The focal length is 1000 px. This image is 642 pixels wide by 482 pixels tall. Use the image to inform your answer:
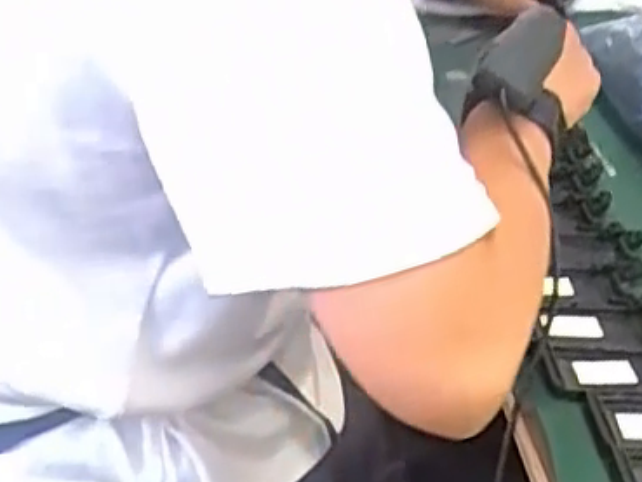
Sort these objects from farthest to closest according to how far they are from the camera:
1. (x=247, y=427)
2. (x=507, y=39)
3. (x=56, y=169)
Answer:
(x=247, y=427) → (x=507, y=39) → (x=56, y=169)

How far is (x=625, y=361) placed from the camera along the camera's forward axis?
1.865ft

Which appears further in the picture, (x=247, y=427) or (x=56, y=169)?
(x=247, y=427)

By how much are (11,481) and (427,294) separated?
30.3cm

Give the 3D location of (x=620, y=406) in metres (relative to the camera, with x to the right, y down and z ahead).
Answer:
(0.161, 0.089, 0.538)

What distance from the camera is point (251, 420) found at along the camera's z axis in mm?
624

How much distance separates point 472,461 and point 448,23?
437mm

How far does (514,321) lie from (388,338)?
2.26 inches

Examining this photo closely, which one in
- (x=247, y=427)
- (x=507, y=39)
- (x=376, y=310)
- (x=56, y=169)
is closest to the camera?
(x=376, y=310)

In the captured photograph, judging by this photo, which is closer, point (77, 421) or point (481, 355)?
point (481, 355)

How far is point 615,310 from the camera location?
0.606m

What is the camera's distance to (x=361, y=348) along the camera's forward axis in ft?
1.424

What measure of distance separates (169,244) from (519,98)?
0.653ft

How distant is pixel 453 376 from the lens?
43.3cm

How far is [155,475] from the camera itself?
587 mm

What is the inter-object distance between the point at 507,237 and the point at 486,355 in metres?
0.055

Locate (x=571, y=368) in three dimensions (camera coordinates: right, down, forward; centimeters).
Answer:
(13.9, 7.1, 55.7)

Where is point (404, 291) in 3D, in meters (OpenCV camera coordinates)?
(0.034, 0.021, 0.413)

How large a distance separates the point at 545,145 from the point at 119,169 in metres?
0.237

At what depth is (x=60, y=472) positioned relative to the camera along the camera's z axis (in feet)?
1.940

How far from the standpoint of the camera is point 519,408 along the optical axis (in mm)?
537

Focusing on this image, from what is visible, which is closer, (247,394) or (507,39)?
(507,39)

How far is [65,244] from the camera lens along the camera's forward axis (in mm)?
522
